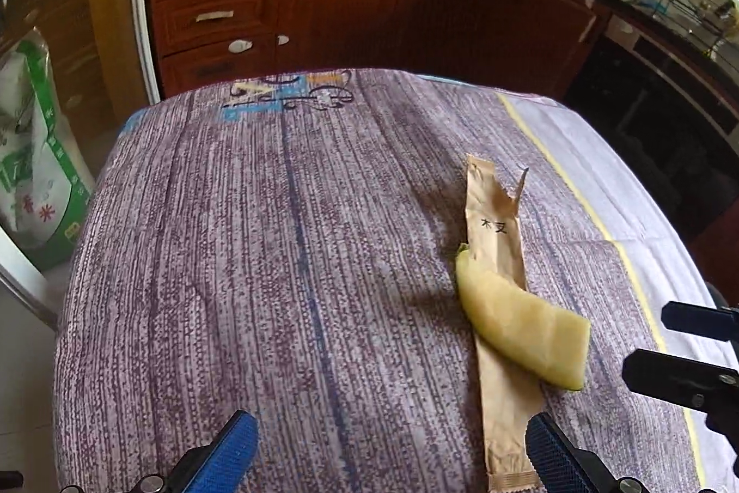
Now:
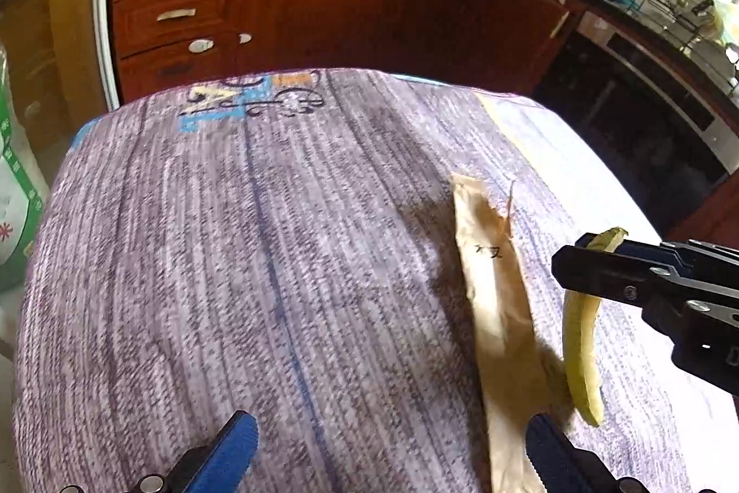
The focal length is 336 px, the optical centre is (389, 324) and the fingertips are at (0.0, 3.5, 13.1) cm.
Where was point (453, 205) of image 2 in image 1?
[464, 184]
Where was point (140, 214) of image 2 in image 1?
[187, 186]
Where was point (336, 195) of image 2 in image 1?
[359, 176]
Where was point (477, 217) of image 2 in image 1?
[486, 195]
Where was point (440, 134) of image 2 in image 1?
[458, 128]
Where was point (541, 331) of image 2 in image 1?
[541, 299]
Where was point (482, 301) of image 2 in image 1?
[483, 264]
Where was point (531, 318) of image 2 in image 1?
[530, 285]
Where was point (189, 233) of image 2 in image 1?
[230, 201]
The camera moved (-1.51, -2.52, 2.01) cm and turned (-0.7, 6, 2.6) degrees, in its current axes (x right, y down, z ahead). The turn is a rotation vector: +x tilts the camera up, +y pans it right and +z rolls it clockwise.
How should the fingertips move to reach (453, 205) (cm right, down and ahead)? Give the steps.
Same point in image 1: (464, 184)
Lens distortion: too large to triangulate
Estimated depth ≈ 19.5 cm
Right of the camera ≈ 3.9 cm
Down from the camera ≈ -7.3 cm
Offset = (right, down, depth) − fingertips = (3.9, -7.3, 19.5) − (0.0, 3.5, 13.1) = (3.9, -10.8, 6.4) cm
Between the fingers? no
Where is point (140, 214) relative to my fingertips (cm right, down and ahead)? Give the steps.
Same point in image 1: (187, 186)
Lens distortion: too large to triangulate
Estimated depth ≈ 14.5 cm
Right of the camera ≈ -14.2 cm
Down from the camera ≈ -6.2 cm
Offset = (right, down, depth) − fingertips = (-14.2, -6.2, 14.5) − (0.0, 3.5, 13.1) = (-14.2, -9.7, 1.4) cm
Between the fingers? no
